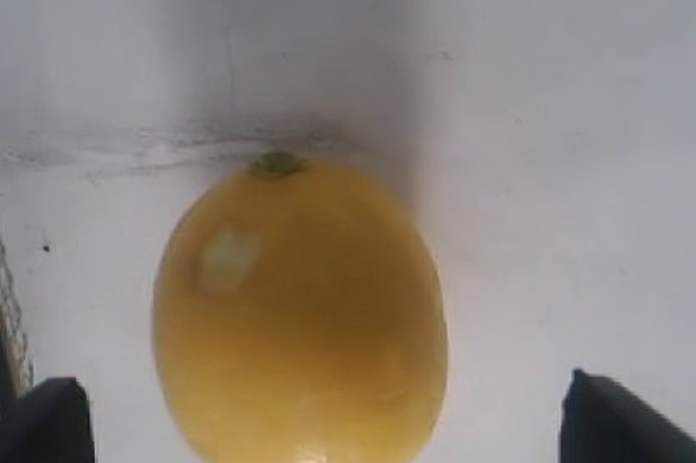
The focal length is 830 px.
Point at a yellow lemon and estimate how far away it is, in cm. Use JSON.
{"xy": [299, 326], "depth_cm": 13.1}
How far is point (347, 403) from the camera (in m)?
0.132
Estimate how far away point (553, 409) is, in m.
0.184
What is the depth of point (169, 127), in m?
0.182
